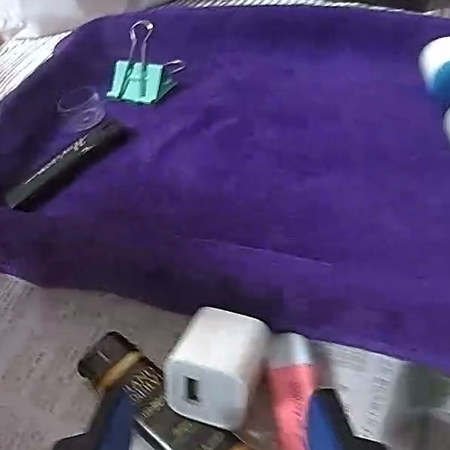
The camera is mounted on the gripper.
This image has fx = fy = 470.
Prompt: Starting at the teal binder clip in the picture, would you move down or up to reach the black-gold tube?
Response: down

Prompt: which direction does the white charger need to be dragged to reach the black flat case @ (67, 164), right or left?
Response: left

Prompt: camera frame: the location of the black flat case @ (67, 164) relative to the teal binder clip @ (139, 79), as left/right, up/down, forward/back distances?
Response: left 3.3 cm, down 6.4 cm and back 3.1 cm

Prompt: From the white charger, which vertical direction in the image leads to the black flat case @ (67, 164)? Say up or down.
Response: up

Prompt: With respect to the image's vertical axis, is the black-gold tube displaced down or up from the purple towel @ (287, 160)?
Response: down

Prompt: Is the white charger too wide relative to a 1 cm gripper opening?
Response: yes

Prompt: quick depth q: does the black-gold tube need to go farther from the cam or closer to the cam to get to the black flat case @ (67, 164)?
Response: farther

Prompt: Taking the black-gold tube as the fixed target, in which direction, right or left, must the purple towel @ (287, 160) travel within the frame?
Response: left

